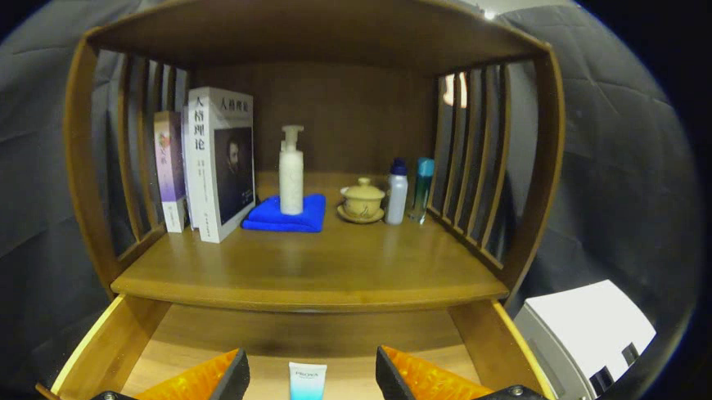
What's the z-distance of pixel (473, 294) from the camera? A rough figure will do. Say it as you would aloud.
Answer:
Eleven inches.
Depth of pixel (481, 123) from the viewer? A rough figure will do. Say it as you would aloud.
Answer:
Fifteen inches.
Would the white pump bottle at pixel (290, 172) be farther from the viewpoint than pixel (128, 370)? Answer yes or no.
Answer:
Yes.
the depth at pixel (290, 285)? A rough figure will do. Say it as you would aloud.
Answer:
Eleven inches.
From the camera's point of view, is pixel (417, 225) or pixel (232, 163) farther away?
Answer:
Pixel (417, 225).
Is the camera more than 9.8 inches away from pixel (89, 298)? Answer yes or no.
Answer:
Yes.
From the white pump bottle at pixel (290, 172), how far is pixel (290, 285)? A rough figure will do. Say it as you would aloud.
Answer:
Nine inches.
